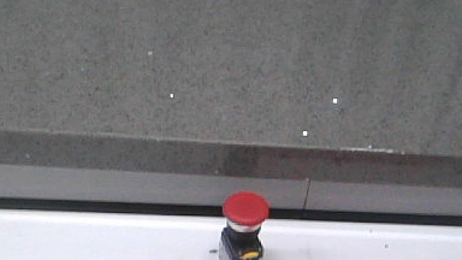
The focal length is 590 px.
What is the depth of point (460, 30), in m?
0.723
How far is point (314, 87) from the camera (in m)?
0.598
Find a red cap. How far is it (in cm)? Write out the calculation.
Pixel: (247, 208)
Edge pixels: (223, 208), (268, 208)
Apparent size = 268 − 223 = 45 px
Physical size ≈ 3.7 cm
Distance from the camera = focal length × physical size / apparent size = 590 × 3.7 / 45 = 48.5 cm
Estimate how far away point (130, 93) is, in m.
0.563
